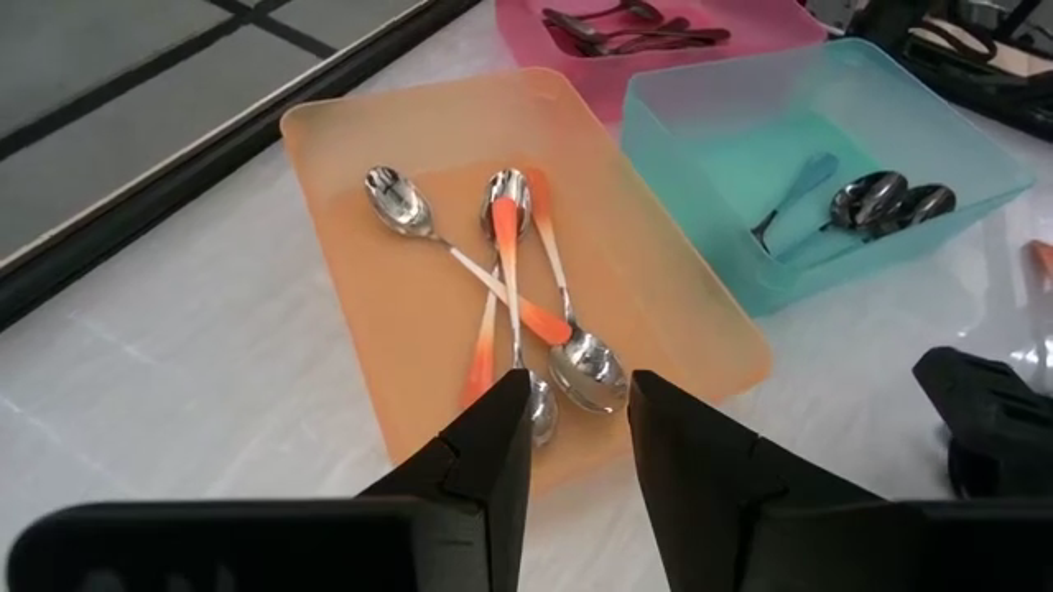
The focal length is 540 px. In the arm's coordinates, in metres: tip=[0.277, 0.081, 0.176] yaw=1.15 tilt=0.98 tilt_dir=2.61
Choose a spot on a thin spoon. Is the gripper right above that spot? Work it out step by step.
Thin spoon: pixel (400, 206)
Going straight down, the gripper lands at: (497, 556)
Gap right in the image ≈ -0.071 m
Gap up in the image ≈ 0.197 m
Image right, in the arm's axes = (cos(yaw), sin(yaw)) = (cos(1.15), sin(1.15)) = (0.408, 0.913)
Image up, in the arm's axes = (-sin(yaw), cos(yaw)) = (-0.913, 0.408)
Move = gap right · image right + gap up · image up = -0.071 · (0.408, 0.913) + 0.197 · (-0.913, 0.408) = (-0.209, 0.016) m
Goal = tip + move = (0.277, 0.081) + (-0.209, 0.016) = (0.068, 0.097) m
Length of the move = √((-0.209)² + 0.016²) = 0.210 m
Lined up (within 0.02 m)? 0.210 ≥ 0.02, so no
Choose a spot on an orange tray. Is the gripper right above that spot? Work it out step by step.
Orange tray: pixel (451, 130)
Going straight down, the gripper lands at: (497, 556)
Gap right in the image ≈ -0.044 m
Gap up in the image ≈ 0.257 m
Image right, in the arm's axes = (cos(yaw), sin(yaw)) = (cos(1.15), sin(1.15)) = (0.408, 0.913)
Image up, in the arm's axes = (-sin(yaw), cos(yaw)) = (-0.913, 0.408)
Move = gap right · image right + gap up · image up = -0.044 · (0.408, 0.913) + 0.257 · (-0.913, 0.408) = (-0.253, 0.065) m
Goal = tip + move = (0.277, 0.081) + (-0.253, 0.065) = (0.024, 0.146) m
Length of the move = √((-0.253)² + 0.065²) = 0.261 m
Lined up (within 0.02 m)? 0.261 ≥ 0.02, so no
